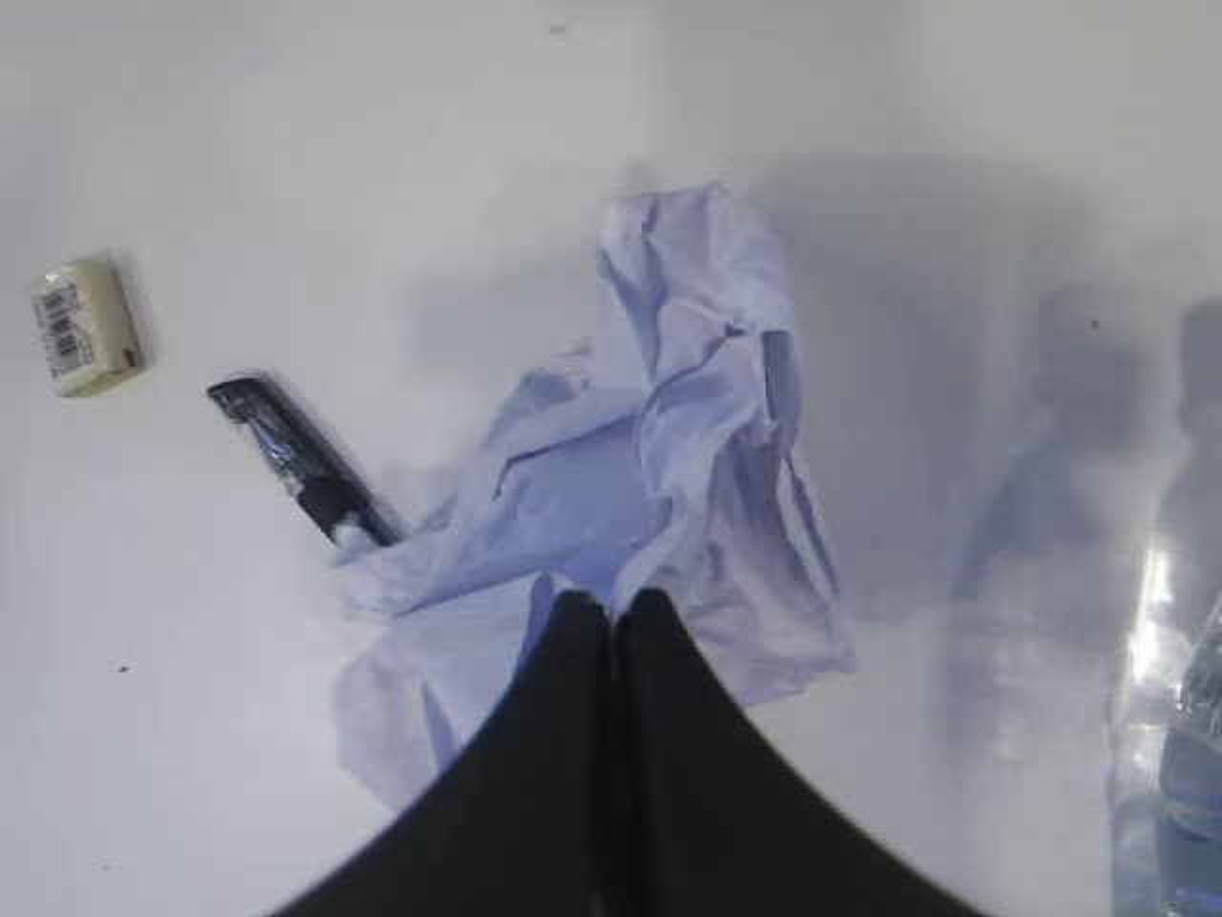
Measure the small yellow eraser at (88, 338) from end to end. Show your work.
Physical size: about 3.5 cm
Endpoints: (69, 262), (102, 389)
Size in the image = sqrt((102 - 69)^2 + (389 - 262)^2) = 131 px
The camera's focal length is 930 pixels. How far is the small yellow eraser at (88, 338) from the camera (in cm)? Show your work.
Distance from the camera = focal length * physical size / size in the image = 930 * 3.5 / 131 = 24.8 cm
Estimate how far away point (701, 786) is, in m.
0.07
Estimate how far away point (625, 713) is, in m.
0.10
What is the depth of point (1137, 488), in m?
0.18
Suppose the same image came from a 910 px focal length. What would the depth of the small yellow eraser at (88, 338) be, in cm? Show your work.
Distance from the camera = focal length * physical size / size in the image = 910 * 3.5 / 131 = 24.3 cm
